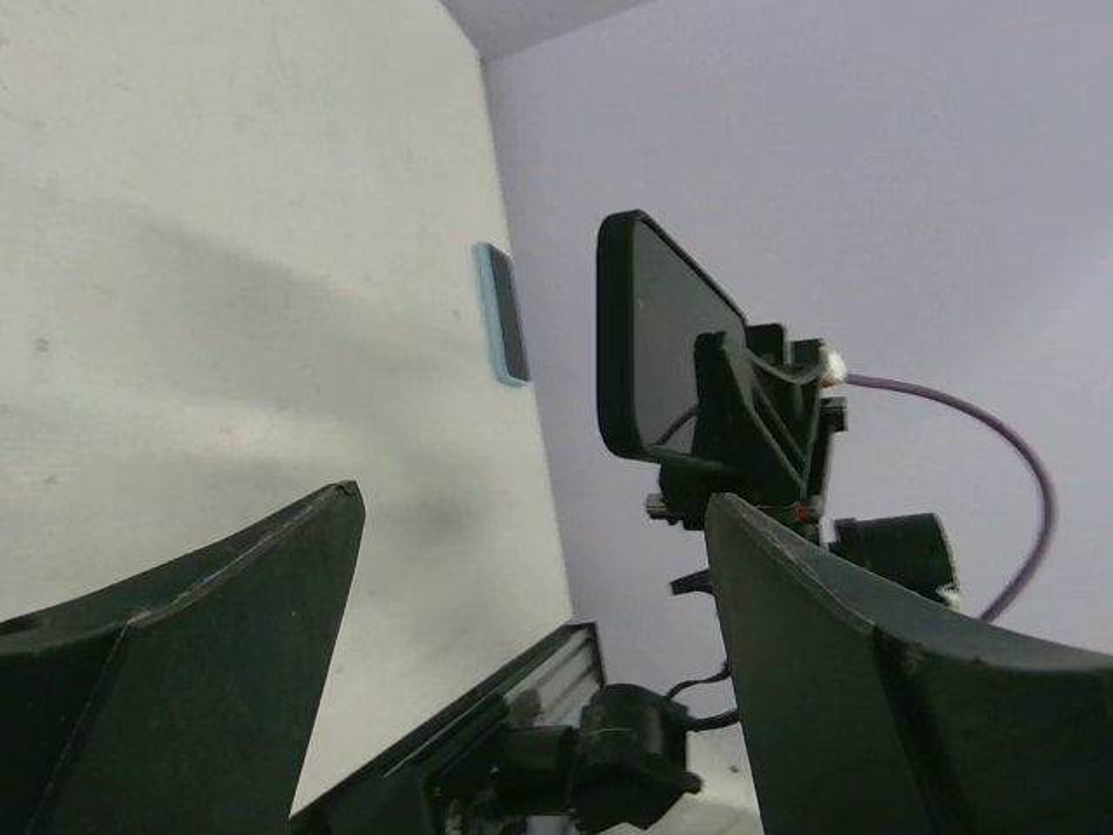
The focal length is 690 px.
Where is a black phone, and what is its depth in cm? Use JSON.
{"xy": [654, 296], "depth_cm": 21.1}
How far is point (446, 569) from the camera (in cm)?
52.1
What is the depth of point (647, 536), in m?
0.805
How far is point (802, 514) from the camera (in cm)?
29.3
